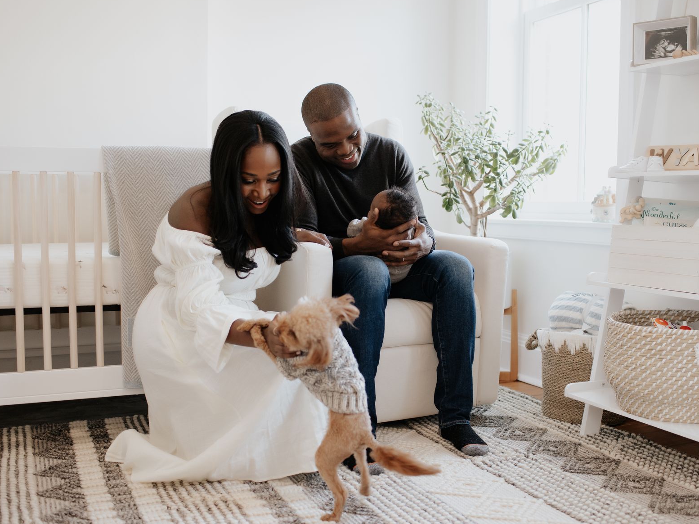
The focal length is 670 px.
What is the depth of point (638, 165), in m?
1.771
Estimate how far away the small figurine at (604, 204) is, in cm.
243.2
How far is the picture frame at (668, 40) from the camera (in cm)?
178.9
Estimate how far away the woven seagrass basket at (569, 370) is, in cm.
206.1
